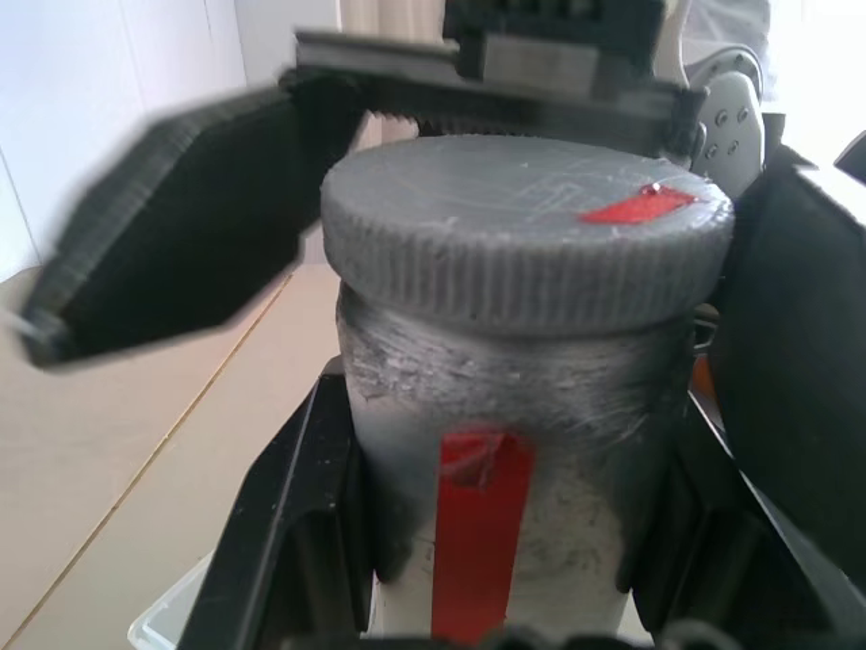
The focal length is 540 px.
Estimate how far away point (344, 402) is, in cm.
7.2
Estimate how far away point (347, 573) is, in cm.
6.4
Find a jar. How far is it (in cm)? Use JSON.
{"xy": [520, 448], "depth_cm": 5.6}
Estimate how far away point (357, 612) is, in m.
0.068
